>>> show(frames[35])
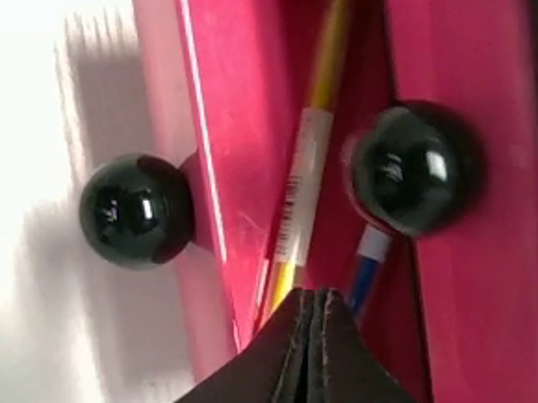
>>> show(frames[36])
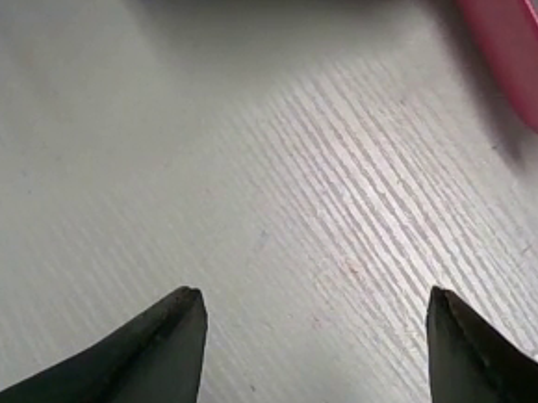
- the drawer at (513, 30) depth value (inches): 9.0
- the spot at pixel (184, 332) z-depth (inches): 5.2
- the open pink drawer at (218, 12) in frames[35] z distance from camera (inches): 9.0
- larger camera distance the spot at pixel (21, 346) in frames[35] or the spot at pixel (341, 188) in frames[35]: spot at pixel (21, 346) in frames[35]
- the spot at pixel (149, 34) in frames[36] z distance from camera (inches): 11.1
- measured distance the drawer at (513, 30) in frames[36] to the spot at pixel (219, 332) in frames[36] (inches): 5.5
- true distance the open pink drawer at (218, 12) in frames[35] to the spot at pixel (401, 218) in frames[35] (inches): 4.0
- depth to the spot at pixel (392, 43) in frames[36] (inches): 10.7
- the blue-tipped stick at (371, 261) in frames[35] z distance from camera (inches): 9.4
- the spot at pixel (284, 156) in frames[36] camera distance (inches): 10.4
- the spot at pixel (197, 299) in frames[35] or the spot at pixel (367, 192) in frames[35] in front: spot at pixel (367, 192) in frames[35]
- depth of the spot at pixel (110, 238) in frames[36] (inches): 10.4
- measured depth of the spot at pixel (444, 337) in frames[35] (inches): 7.0
